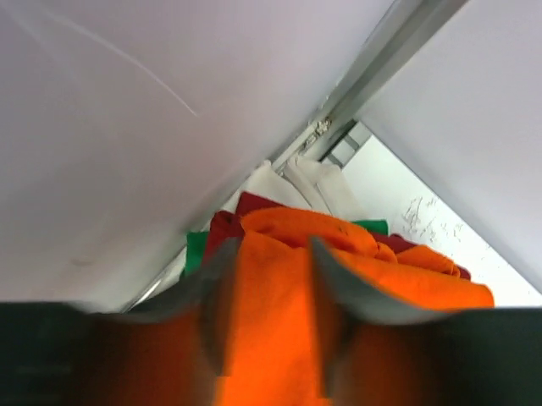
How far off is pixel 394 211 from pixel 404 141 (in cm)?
7.1

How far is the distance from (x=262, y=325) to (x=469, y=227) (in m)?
0.285

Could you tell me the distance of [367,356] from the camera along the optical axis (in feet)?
0.169

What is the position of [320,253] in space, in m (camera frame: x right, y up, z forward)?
(0.016, -0.017, 0.119)

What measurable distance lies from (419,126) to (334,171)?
87 mm

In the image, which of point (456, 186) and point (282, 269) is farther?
point (456, 186)

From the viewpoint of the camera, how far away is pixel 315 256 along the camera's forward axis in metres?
0.118

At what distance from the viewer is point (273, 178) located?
0.303 metres

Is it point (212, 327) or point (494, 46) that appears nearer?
point (212, 327)

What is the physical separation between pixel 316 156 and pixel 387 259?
0.144 meters

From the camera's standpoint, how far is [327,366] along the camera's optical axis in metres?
0.090

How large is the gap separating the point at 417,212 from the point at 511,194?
0.081 meters

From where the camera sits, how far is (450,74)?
241mm

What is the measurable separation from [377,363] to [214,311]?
0.167 ft

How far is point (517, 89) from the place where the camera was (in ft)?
0.705

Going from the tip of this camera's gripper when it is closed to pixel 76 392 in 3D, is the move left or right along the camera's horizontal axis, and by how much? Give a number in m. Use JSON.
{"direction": "left", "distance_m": 0.019}

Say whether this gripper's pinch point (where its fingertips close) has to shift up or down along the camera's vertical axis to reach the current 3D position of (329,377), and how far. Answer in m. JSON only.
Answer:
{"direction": "down", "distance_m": 0.027}

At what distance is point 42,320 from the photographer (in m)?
0.033

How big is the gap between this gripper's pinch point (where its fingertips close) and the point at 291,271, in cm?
2.4

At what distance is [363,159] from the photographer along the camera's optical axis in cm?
33.4

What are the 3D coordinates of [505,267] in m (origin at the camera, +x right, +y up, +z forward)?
(0.243, -0.067, 0.347)

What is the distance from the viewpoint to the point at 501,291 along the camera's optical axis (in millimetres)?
343

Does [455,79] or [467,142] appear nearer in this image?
[455,79]

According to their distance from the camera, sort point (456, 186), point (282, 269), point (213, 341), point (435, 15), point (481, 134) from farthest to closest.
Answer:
point (456, 186)
point (481, 134)
point (435, 15)
point (282, 269)
point (213, 341)

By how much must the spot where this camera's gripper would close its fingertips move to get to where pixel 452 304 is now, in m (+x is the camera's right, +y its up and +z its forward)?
(0.111, -0.043, 0.055)

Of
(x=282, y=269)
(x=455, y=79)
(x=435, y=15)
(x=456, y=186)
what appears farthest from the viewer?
(x=456, y=186)

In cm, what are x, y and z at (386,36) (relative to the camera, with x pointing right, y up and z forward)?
(7.4, 11.2, 22.0)
